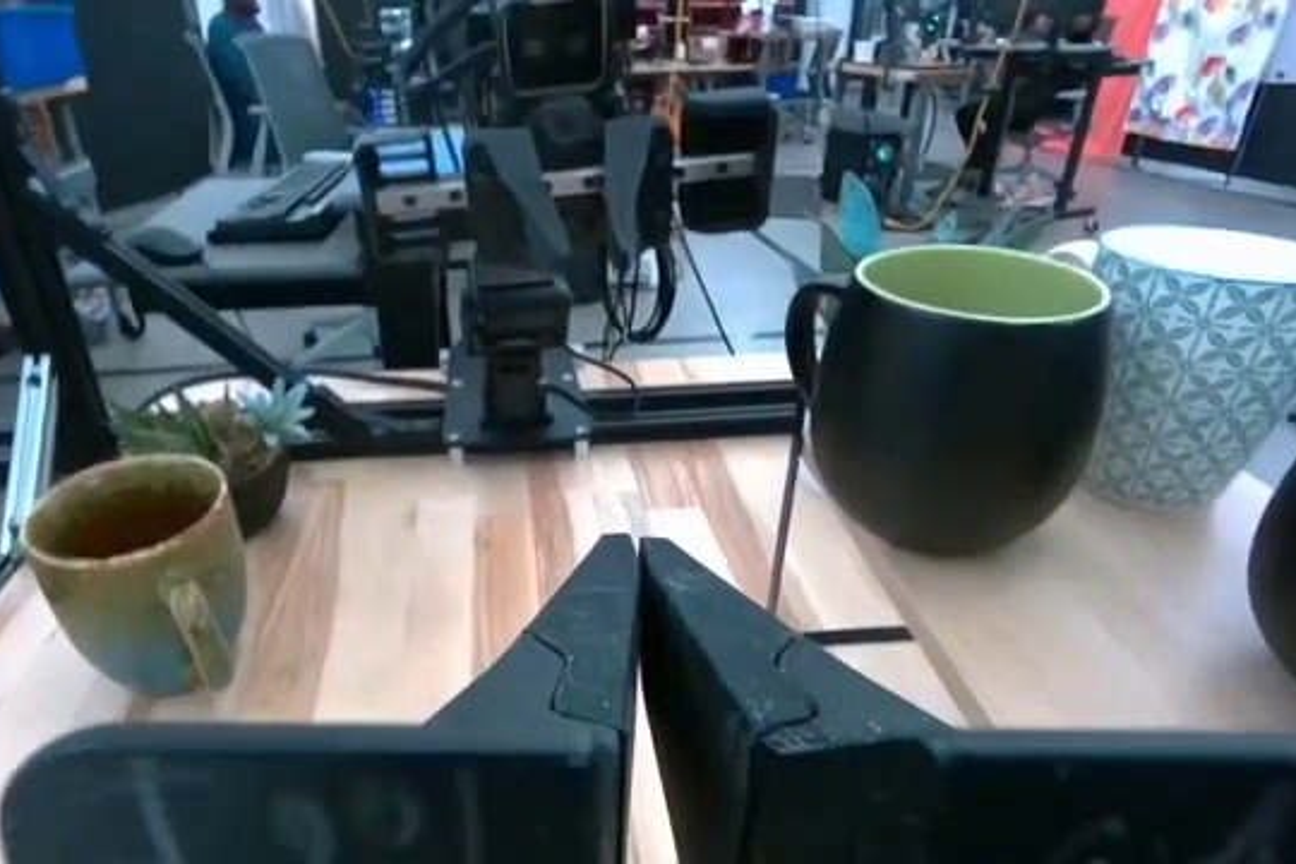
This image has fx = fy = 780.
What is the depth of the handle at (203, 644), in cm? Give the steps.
Actual size ≈ 6.3 cm
Edges: (173, 573), (220, 684)
Size in pixels = sqrt((220 - 173)^2 + (684 - 573)^2) = 121 px
Distance from the camera = focal length * actual size / size in pixels = 780 * 6.3 / 121 = 40.6 cm
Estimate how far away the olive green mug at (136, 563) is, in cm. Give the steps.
Actual size ≈ 14.4 cm
Edges: (116, 462), (163, 698)
Size in pixels = sqrt((163 - 116)^2 + (698 - 462)^2) = 241 px
Distance from the camera = focal length * actual size / size in pixels = 780 * 14.4 / 241 = 46.6 cm
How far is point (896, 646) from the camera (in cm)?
49.3
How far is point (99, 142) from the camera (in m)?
3.454
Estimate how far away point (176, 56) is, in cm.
357.8
